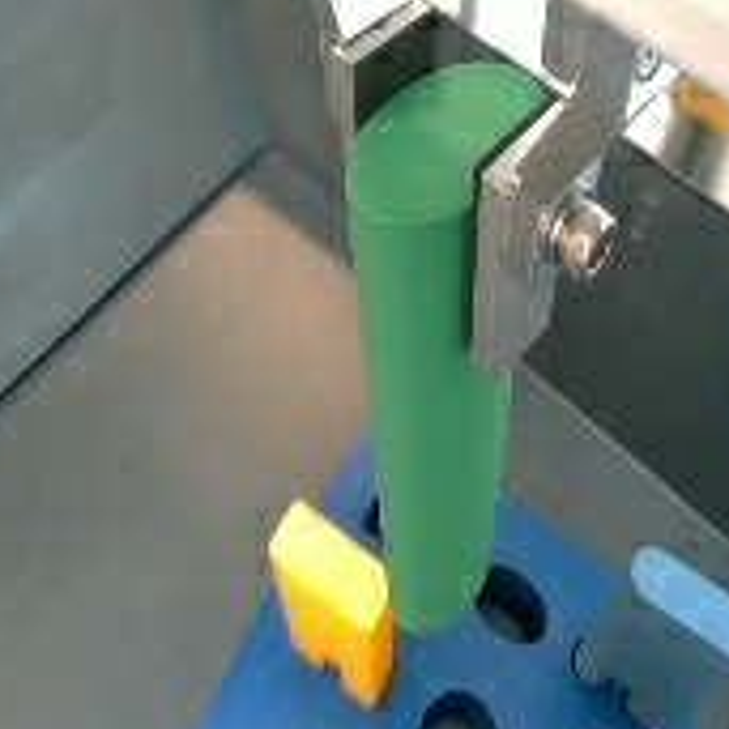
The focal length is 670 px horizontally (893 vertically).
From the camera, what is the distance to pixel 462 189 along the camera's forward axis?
123 millimetres

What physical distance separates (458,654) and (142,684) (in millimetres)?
194

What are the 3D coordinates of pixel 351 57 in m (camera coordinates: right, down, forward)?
(-0.002, -0.046, 0.136)

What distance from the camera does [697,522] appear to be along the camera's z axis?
0.448 metres

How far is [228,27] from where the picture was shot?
588 mm

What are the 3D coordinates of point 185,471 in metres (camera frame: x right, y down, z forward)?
(-0.124, 0.056, 0.471)

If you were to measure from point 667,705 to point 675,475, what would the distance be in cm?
16.7

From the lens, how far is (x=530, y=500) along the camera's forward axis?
17.93 inches

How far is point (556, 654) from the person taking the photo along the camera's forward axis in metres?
0.361

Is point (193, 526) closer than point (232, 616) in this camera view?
No

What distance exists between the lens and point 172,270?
549 millimetres

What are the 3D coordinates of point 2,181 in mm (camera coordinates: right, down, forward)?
(-259, -98, 500)

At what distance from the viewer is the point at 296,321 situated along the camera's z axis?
52.5 centimetres

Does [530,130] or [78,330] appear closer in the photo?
[530,130]

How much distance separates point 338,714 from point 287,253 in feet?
0.969

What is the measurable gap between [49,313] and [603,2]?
20.08 inches

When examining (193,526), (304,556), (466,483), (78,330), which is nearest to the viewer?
(466,483)

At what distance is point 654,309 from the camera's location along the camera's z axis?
0.420 metres

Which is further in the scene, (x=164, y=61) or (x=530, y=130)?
(x=164, y=61)

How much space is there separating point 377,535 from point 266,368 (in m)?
0.137

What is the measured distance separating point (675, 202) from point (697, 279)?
0.038 meters

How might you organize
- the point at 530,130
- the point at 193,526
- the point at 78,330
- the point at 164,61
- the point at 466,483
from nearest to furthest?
the point at 530,130 < the point at 466,483 < the point at 193,526 < the point at 78,330 < the point at 164,61

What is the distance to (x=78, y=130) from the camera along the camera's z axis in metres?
0.529
